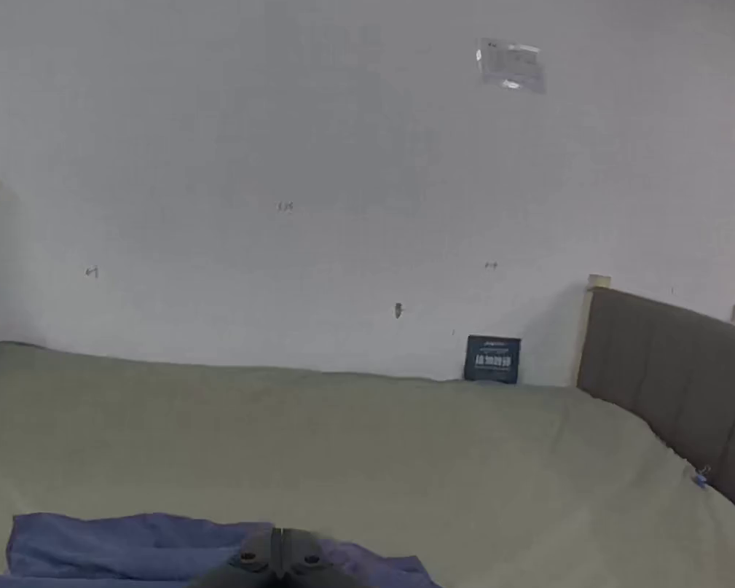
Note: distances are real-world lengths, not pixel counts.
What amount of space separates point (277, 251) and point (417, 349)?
1.614 ft

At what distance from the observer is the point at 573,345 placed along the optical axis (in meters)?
1.226

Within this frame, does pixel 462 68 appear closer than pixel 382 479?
No

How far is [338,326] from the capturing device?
1.186 meters

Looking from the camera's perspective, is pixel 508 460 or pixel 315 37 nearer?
pixel 508 460

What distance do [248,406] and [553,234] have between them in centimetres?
99.4

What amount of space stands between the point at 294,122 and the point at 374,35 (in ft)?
1.196

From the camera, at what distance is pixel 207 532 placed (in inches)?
16.40

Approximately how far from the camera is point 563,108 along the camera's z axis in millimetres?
1153

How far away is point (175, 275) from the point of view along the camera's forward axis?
1.140 m

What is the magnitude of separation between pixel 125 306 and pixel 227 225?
1.375 feet

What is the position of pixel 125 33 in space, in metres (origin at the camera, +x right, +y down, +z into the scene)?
(-0.729, -0.896, 1.041)

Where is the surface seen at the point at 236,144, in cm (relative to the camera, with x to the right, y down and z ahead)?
(-35.9, -44.1, 111.3)

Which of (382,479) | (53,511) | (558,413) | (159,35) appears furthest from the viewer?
(159,35)

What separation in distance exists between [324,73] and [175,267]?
0.719 metres

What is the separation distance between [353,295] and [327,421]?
459 millimetres

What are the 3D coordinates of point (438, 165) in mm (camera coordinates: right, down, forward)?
(208, -367, 1153)

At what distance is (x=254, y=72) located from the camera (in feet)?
3.582

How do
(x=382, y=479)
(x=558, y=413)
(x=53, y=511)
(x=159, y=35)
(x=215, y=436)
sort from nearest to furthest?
(x=53, y=511) < (x=382, y=479) < (x=215, y=436) < (x=558, y=413) < (x=159, y=35)

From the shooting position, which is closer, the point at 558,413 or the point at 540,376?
the point at 558,413

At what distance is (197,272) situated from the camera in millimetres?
1144

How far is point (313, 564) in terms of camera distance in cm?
7.9

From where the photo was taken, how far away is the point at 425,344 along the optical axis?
1.209 metres
